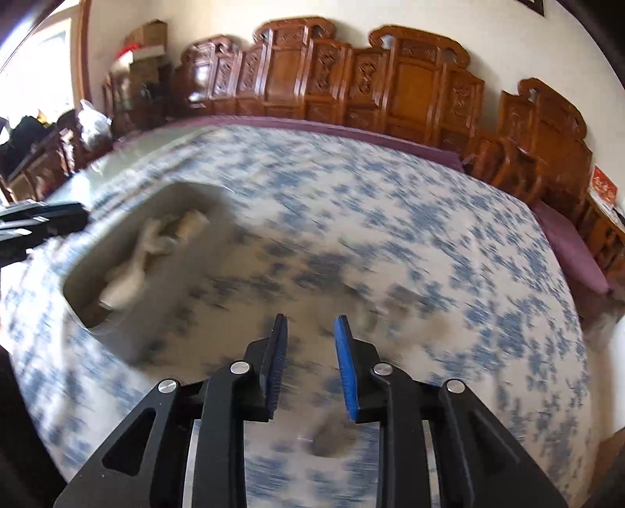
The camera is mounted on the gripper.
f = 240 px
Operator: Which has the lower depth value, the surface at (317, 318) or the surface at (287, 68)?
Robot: In the comparison between the surface at (317, 318) and the surface at (287, 68), the closer to the camera is the surface at (317, 318).
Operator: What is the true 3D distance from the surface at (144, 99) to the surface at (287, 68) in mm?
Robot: The vector from the surface at (144, 99) to the surface at (287, 68) has a length of 1106 mm.
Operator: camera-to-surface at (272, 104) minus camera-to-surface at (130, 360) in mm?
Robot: From the camera, the surface at (272, 104) is more distant than the surface at (130, 360) by 1009 mm.
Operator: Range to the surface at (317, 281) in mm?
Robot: The camera is separated from the surface at (317, 281) by 236 mm.
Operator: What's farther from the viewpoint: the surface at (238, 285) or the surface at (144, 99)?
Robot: Of the pair the surface at (238, 285) and the surface at (144, 99), the one farther out is the surface at (144, 99).
